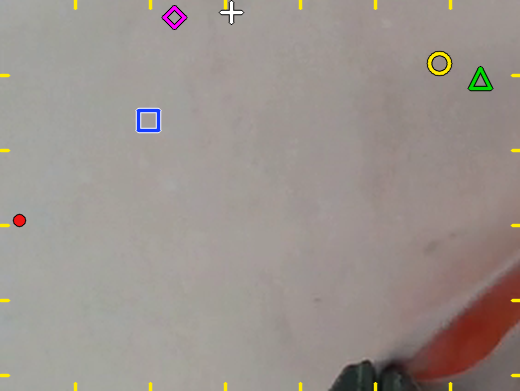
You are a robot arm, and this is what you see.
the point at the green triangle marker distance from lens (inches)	5.9
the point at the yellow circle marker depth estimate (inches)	6.0
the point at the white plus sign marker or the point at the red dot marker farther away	point at the red dot marker
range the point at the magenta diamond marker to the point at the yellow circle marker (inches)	2.5
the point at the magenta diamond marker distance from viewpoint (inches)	7.1
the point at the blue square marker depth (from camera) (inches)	7.5
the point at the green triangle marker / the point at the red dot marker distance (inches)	5.3
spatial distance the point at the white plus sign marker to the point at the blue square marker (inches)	1.4
